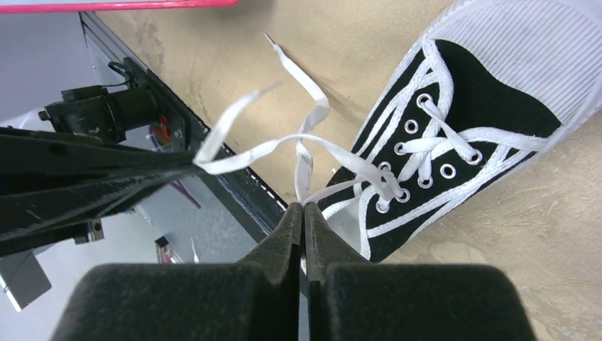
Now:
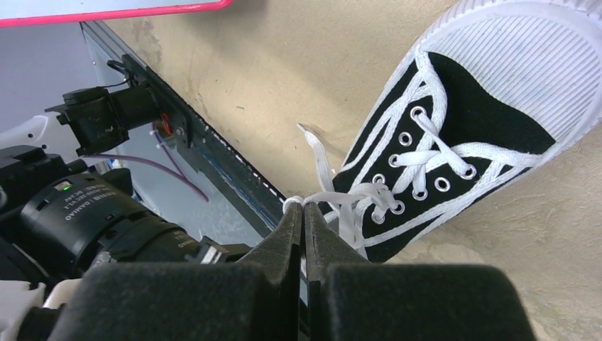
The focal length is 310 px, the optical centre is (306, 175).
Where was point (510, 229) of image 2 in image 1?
[511, 224]
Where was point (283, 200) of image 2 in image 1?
[281, 203]
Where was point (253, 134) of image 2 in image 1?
[253, 135]
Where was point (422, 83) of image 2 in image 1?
[429, 70]
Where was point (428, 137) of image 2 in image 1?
[434, 123]
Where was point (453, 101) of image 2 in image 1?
[460, 87]
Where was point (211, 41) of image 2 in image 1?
[216, 42]
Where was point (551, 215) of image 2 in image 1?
[553, 208]
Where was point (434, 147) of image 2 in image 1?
[440, 133]
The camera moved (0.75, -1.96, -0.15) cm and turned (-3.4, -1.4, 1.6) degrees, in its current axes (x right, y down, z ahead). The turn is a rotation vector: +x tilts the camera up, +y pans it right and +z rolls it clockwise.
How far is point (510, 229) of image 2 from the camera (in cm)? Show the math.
Same point in image 1: (511, 224)
Lens distortion: small
Without the rotation = (511, 224) rotated by (3.4, 1.4, -1.6) degrees = (522, 200)
Shift in y = 200 − 229 = -29 px
Pixels from centre = 200 − 175 = 25 px
Depth = (focal length × move down − pixels from centre × move ahead) ÷ shift = (310 × (-1.96) − 25 × (-0.15)) ÷ (-29) = (-607.6 − (-3.75)) ÷ (-29) = -603.85 ÷ (-29) = 20.8 cm
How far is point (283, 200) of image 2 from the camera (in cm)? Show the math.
Same point in image 1: (281, 203)
Lens distortion: small
Without the rotation = (281, 203) rotated by (3.4, 1.4, -1.6) degrees = (289, 185)
Shift in y = 185 − 200 = -15 px
Pixels from centre = 185 − 175 = 10 px
Depth = (focal length × move down − pixels from centre × move ahead) ÷ shift = (310 × (-1.96) − 10 × (-0.15)) ÷ (-15) = (-607.6 − (-1.5)) ÷ (-15) = -606.1 ÷ (-15) = 40.4 cm
